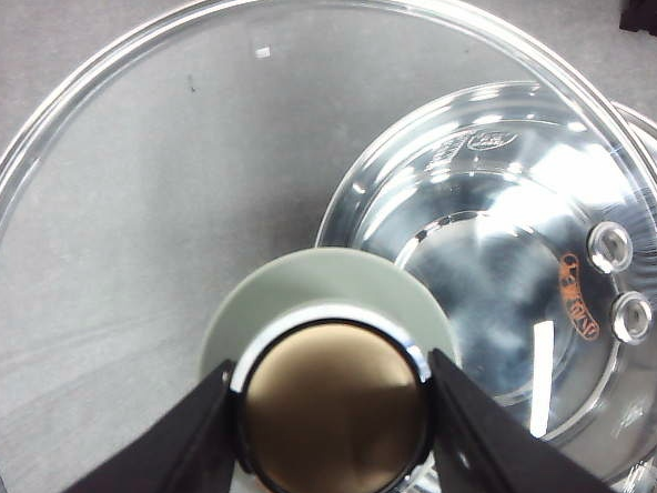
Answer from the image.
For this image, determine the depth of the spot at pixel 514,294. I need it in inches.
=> 13.7 inches
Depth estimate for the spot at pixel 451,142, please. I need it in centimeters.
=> 31.5 centimeters
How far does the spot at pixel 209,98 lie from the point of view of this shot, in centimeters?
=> 42.8 centimeters
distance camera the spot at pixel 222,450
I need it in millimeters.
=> 86 millimeters
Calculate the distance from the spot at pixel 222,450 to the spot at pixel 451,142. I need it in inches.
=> 10.5 inches
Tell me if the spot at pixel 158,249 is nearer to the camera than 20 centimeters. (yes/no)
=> no
